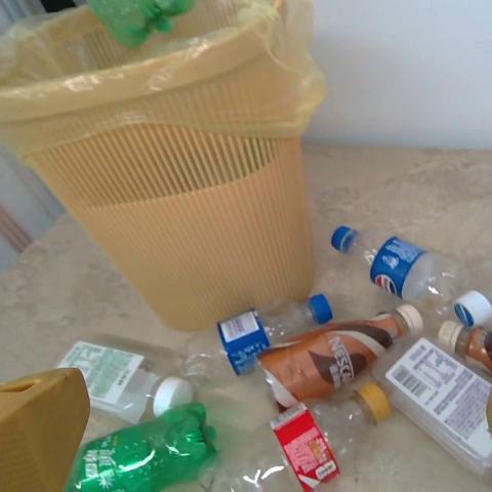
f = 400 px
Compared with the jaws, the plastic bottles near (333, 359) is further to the right in the image.
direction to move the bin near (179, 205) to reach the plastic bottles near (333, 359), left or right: right
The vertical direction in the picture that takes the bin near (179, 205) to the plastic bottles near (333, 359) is down.
